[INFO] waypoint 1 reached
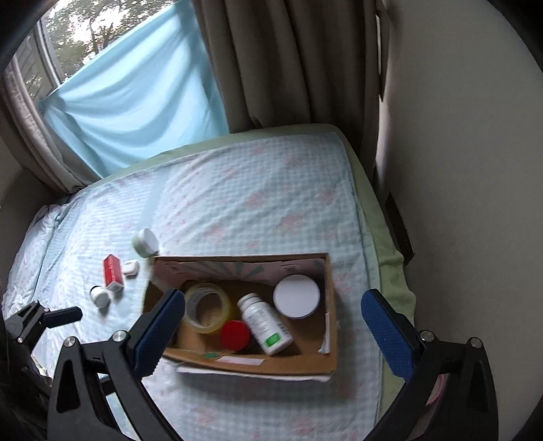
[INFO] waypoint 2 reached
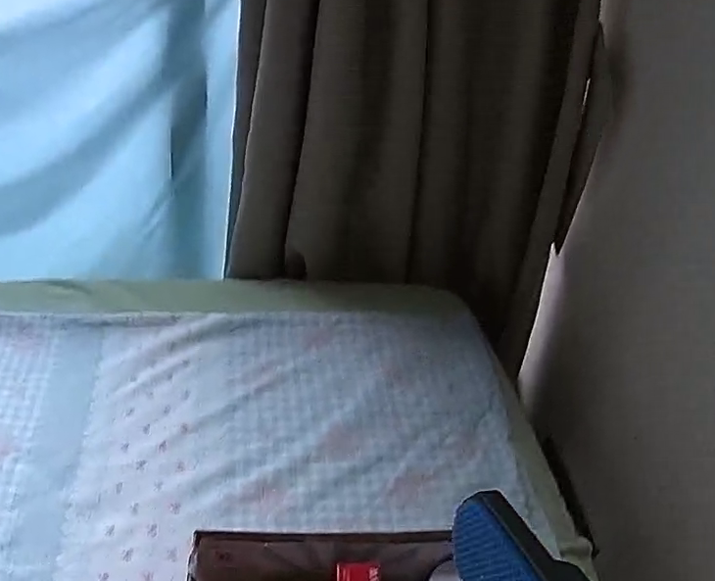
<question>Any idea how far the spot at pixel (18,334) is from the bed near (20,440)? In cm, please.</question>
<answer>Roughly 21.2 cm</answer>
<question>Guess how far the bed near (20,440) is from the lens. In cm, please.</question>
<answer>Roughly 65.3 cm</answer>
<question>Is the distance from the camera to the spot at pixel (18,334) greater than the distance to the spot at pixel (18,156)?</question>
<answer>No</answer>
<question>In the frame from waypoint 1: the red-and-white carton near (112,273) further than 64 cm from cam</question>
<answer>No</answer>
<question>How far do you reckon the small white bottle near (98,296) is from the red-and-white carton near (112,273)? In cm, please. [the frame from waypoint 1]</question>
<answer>Roughly 8.5 cm</answer>
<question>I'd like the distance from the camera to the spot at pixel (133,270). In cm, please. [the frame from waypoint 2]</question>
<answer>Roughly 117.8 cm</answer>
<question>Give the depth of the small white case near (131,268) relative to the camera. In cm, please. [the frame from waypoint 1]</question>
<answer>Roughly 45.7 cm</answer>
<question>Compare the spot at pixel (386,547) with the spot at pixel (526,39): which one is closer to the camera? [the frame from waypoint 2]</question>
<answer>The spot at pixel (386,547)</answer>
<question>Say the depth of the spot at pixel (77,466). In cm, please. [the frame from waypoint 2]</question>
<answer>Roughly 64.1 cm</answer>
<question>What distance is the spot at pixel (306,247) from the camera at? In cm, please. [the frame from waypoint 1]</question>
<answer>Roughly 40.6 cm</answer>
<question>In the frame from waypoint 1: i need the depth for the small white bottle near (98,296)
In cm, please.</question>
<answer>Roughly 40.1 cm</answer>
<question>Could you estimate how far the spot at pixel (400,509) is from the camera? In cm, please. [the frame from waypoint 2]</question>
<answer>Roughly 66.7 cm</answer>
